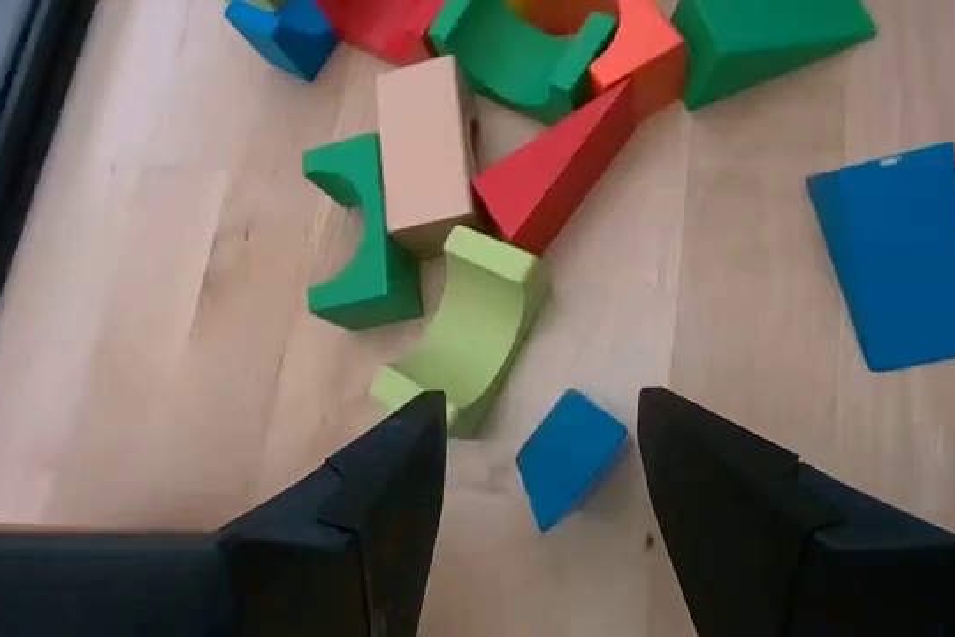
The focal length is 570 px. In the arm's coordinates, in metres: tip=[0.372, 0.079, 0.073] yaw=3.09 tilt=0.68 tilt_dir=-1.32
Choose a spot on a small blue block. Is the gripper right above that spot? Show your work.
Small blue block: at (570, 453)
Where the gripper would land: (574, 447)
Error right in the image ≈ -0.002 m
Error up in the image ≈ -0.002 m
Image right, in the arm's axes = (cos(yaw), sin(yaw)) = (cos(3.09), sin(3.09)) = (-0.999, 0.052)
Image up, in the arm's axes = (-sin(yaw), cos(yaw)) = (-0.052, -0.999)
Move = error right × image right + error up × image up = -0.002 × (-0.999, 0.052) + (-0.002) × (-0.052, -0.999) = (0.002, 0.002) m
New position = tip + move = (0.372, 0.079) + (0.002, 0.002) = (0.374, 0.081) m
Distance to move = √(0.002² + 0.002²) = 0.003 m
Lined up (within 0.02 m)? 0.003 < 0.02, so yes
